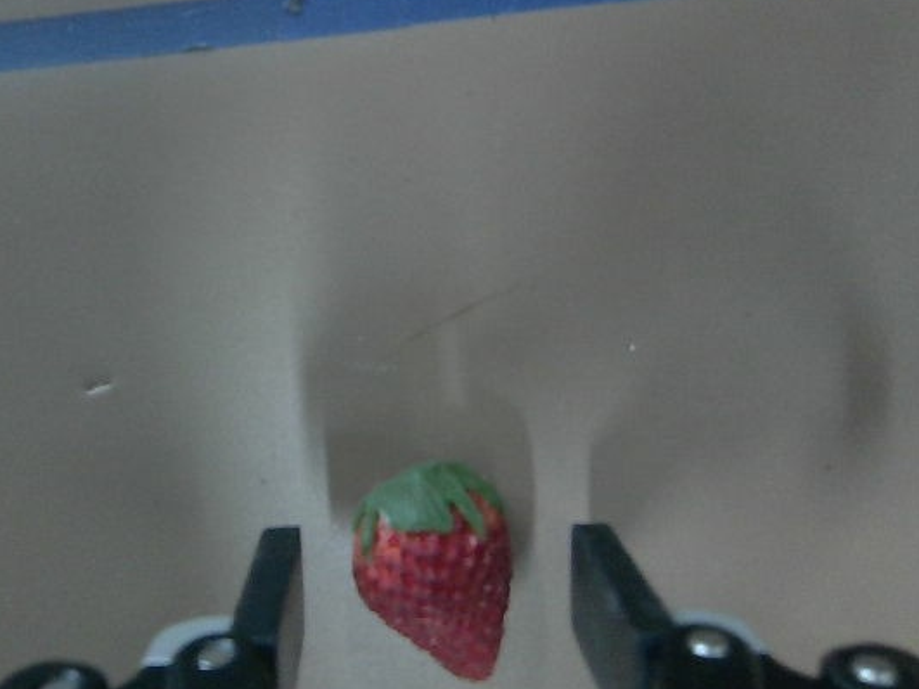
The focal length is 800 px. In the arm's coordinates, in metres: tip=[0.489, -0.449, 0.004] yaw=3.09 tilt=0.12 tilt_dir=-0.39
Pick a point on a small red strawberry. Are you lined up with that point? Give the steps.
Small red strawberry: at (433, 591)
Spot straight below the gripper: (435, 571)
Gap right in the picture: about 0.001 m
Gap up in the picture: about 0.004 m
Picture right, in the arm's axes = (cos(yaw), sin(yaw)) = (cos(3.09), sin(3.09)) = (-0.999, 0.052)
Picture up, in the arm's axes = (-sin(yaw), cos(yaw)) = (-0.052, -0.999)
Move = gap right * picture right + gap up * picture up = 0.001 * (-0.999, 0.052) + 0.004 * (-0.052, -0.999) = (-0.001, -0.004) m
Target = tip + move = (0.489, -0.449) + (-0.001, -0.004) = (0.488, -0.453) m
Distance to move = sqrt((-0.001)^2 + (-0.004)^2) = 0.004 m
Lined up (within 0.02 m)? 0.004 < 0.02, so yes
